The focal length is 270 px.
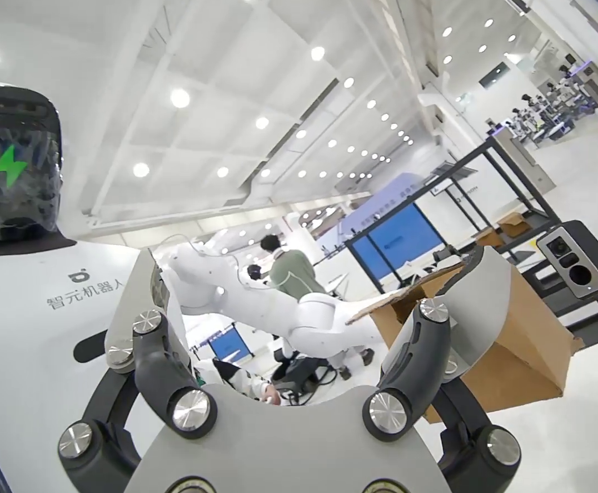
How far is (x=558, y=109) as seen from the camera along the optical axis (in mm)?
3885

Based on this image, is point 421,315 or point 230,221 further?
point 230,221

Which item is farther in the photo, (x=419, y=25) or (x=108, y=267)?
(x=419, y=25)

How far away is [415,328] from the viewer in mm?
76

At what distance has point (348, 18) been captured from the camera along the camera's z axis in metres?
3.469

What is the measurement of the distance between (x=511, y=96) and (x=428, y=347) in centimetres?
642.5

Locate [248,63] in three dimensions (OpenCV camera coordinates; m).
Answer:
(-0.700, -2.393, 3.380)

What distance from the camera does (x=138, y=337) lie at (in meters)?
0.079

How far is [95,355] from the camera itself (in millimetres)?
282

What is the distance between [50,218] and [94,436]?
466 mm

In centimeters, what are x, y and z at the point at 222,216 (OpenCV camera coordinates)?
(-169.6, -59.0, 567.6)

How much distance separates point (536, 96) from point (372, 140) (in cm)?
317.3

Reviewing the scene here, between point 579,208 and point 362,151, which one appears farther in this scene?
point 362,151

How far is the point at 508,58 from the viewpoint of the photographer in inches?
175.66

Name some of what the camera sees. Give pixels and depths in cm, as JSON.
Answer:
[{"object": "carton", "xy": [524, 343], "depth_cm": 13.3}]

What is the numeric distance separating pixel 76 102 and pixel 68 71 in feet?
1.188

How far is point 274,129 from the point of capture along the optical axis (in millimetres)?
4506

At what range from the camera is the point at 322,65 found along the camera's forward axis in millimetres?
3925
